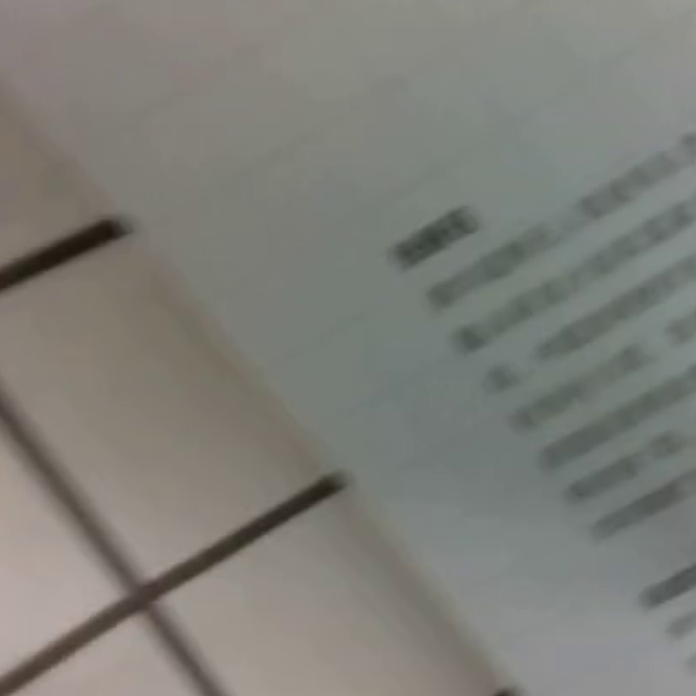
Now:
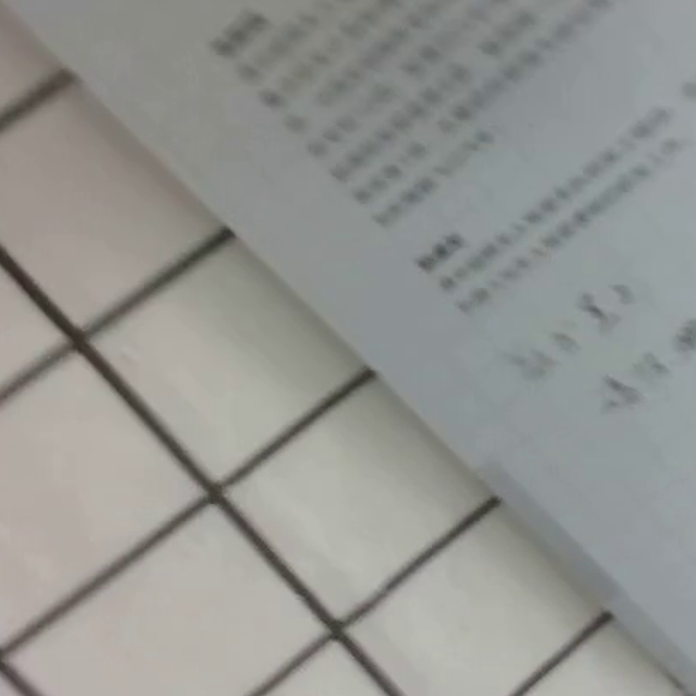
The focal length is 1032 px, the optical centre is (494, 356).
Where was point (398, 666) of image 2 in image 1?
out of view
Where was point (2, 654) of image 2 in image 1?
out of view
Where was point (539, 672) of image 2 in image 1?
out of view
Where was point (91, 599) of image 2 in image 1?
out of view
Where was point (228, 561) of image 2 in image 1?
out of view
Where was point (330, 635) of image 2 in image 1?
out of view
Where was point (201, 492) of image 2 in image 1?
out of view
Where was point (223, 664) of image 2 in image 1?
out of view
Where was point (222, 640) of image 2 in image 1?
out of view
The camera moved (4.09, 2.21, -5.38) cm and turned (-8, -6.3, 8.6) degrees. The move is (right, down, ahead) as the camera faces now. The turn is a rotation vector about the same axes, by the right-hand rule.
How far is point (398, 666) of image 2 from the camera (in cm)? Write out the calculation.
In image 1: out of view, so can't triangulate
Estimated depth ≈ 24.8 cm
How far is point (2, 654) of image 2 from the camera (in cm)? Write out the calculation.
In image 1: out of view, so can't triangulate
Estimated depth ≈ 22.3 cm
